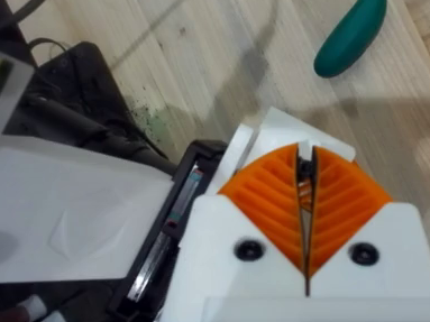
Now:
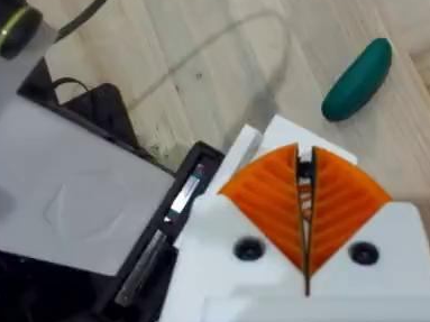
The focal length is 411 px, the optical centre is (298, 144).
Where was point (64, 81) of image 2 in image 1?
[39, 42]
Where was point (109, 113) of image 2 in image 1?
[92, 76]
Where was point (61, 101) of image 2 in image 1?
[39, 63]
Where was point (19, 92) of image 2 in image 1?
[4, 132]
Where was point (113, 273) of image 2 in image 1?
[122, 275]
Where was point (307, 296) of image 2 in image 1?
on the gripper
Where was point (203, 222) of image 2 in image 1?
on the gripper
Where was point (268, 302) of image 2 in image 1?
on the gripper
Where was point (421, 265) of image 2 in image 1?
on the gripper
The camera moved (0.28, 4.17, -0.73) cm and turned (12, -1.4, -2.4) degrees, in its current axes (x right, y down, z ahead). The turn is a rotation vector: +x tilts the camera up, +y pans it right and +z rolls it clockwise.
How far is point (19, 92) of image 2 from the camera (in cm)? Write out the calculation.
In image 1: (4, 132)
Lens distortion: small
Corrected for the turn = (4, 132) rotated by (-12, 1.4, 2.4) degrees = (14, 206)
Parallax in y = 206 - 92 = 114 px
Pixels from centre = 206 - 144 = 62 px
Depth = (focal length * move down - pixels from centre * move ahead) / parallax = (411 * 4.17 - 62 * (-0.73)) / 114 = (1713.87 - (-45.26)) / 114 = 1759.13 / 114 = 15.4 cm
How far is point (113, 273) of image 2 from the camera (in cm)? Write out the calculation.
In image 1: (122, 275)
Lens distortion: small
Corrected for the turn = (122, 275) rotated by (-12, 1.4, 2.4) degrees = (110, 368)
Parallax in y = 368 - 273 = 95 px
Pixels from centre = 368 - 144 = 224 px
Depth = (focal length * move down - pixels from centre * move ahead) / parallax = (411 * 4.17 - 224 * (-0.73)) / 95 = (1713.87 - (-163.52)) / 95 = 1877.39 / 95 = 19.8 cm
